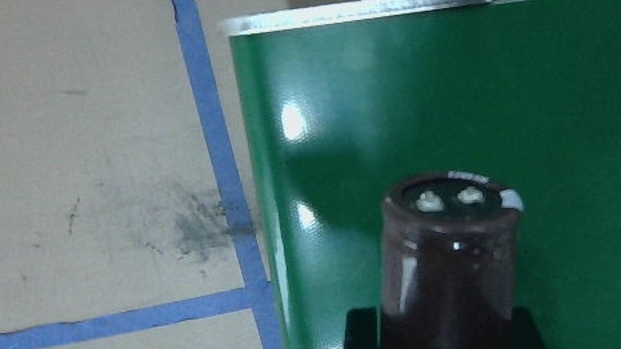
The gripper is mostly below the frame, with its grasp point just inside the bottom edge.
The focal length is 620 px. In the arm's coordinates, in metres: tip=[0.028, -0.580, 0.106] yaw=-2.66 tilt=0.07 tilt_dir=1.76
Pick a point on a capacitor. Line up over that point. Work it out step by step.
Capacitor: pixel (448, 297)
Going straight down, the gripper lands at: (436, 347)
Offset right in the picture ≈ 0.001 m
Offset up in the picture ≈ 0.025 m
Picture right, in the arm's axes = (cos(yaw), sin(yaw)) = (cos(-2.66), sin(-2.66)) = (-0.886, -0.463)
Picture up, in the arm's axes = (-sin(yaw), cos(yaw)) = (0.463, -0.886)
Move = offset right * picture right + offset up * picture up = 0.001 * (-0.886, -0.463) + 0.025 * (0.463, -0.886) = (0.011, -0.023) m
Goal = tip + move = (0.028, -0.580) + (0.011, -0.023) = (0.039, -0.603) m
Length of the move = sqrt(0.011^2 + (-0.023)^2) = 0.025 m
Already lined up (within 0.02 m)? 0.025 >= 0.02, so no
